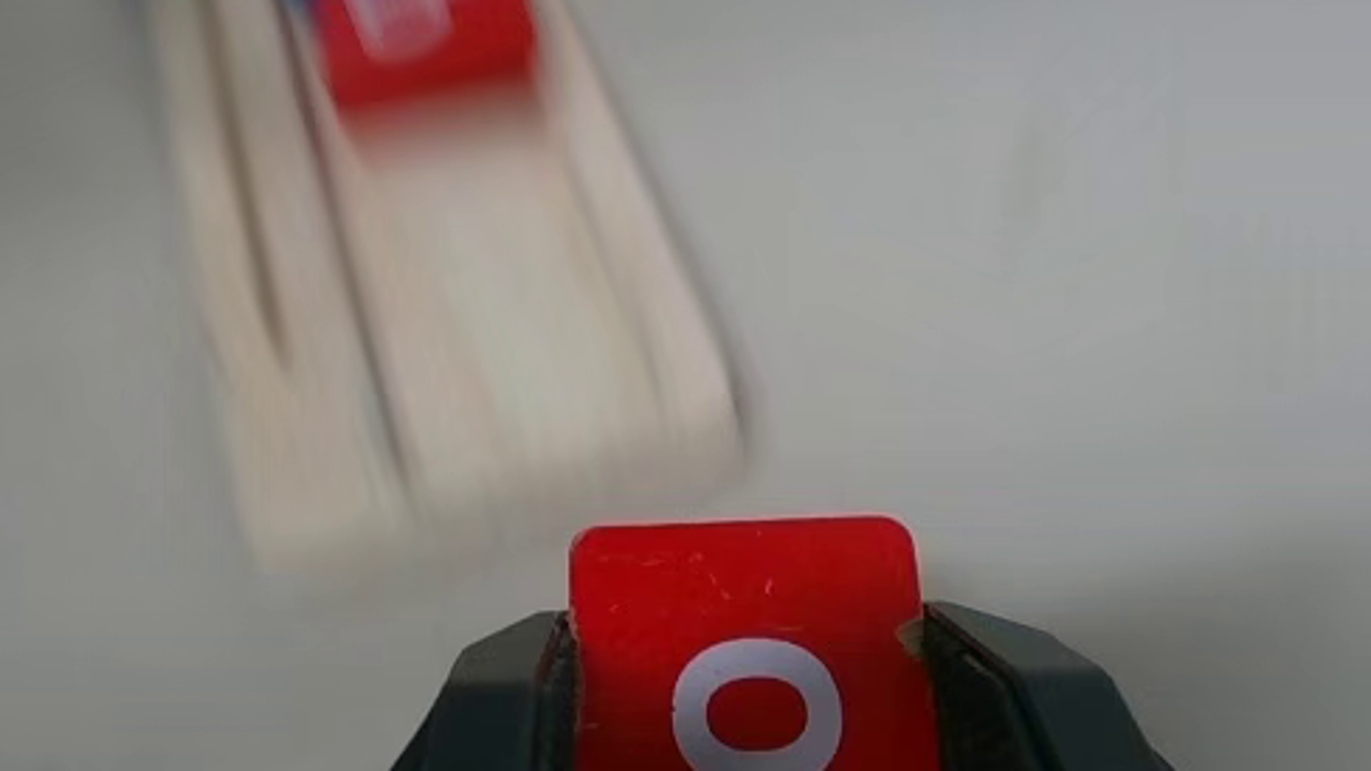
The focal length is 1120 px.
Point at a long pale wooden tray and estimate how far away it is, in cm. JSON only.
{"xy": [468, 347], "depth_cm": 16.1}
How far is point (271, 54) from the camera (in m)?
0.190
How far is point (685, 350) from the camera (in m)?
0.159
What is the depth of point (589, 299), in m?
0.164
